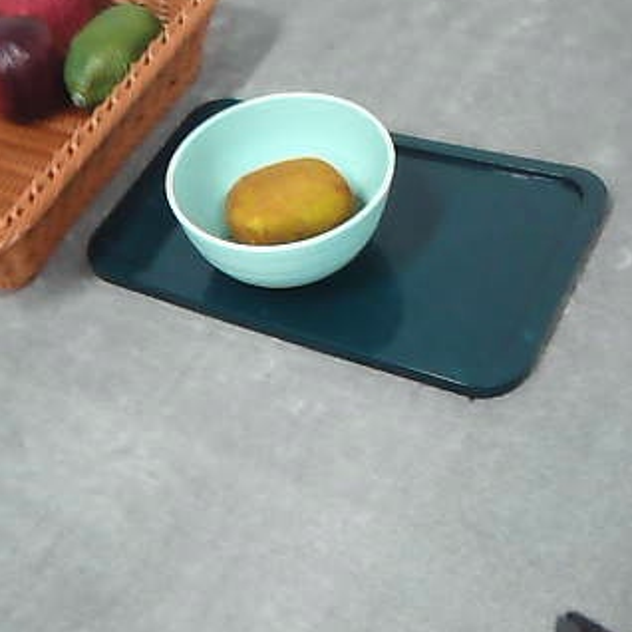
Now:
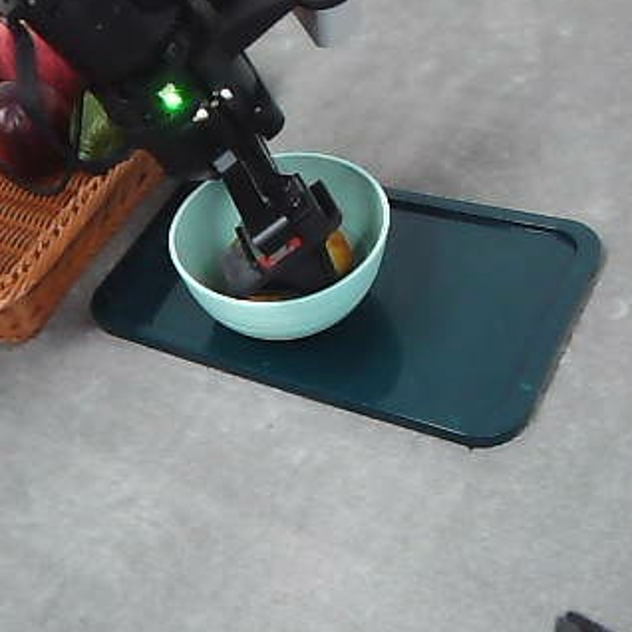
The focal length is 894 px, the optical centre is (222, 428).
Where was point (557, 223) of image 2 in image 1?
[563, 170]
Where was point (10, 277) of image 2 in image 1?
[5, 221]
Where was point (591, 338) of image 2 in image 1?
[595, 288]
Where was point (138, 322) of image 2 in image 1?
[135, 270]
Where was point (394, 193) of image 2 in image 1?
[398, 138]
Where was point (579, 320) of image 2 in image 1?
[583, 270]
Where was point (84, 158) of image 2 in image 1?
[78, 99]
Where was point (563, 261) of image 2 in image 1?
[568, 209]
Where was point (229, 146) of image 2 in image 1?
moved
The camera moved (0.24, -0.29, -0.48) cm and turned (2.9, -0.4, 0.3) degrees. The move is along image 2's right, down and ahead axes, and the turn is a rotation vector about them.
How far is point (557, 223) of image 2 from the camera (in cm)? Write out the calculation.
Match in image 1: (563, 170)
Lens distortion: small
With the camera's turn undone = (563, 170) rotated by (-2.9, 0.4, -0.3) degrees = (564, 216)
Parallax in x = 564 - 557 = 7 px, too small to triangulate
Depth by eye ≈ 51.2 cm
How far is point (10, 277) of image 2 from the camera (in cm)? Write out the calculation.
Match in image 1: (5, 221)
Lens distortion: small
With the camera's turn undone = (5, 221) rotated by (-2.9, 0.4, -0.3) degrees = (13, 270)
Parallax in y = 270 - 277 = -7 px, too small to triangulate
Depth by eye ≈ 48.8 cm
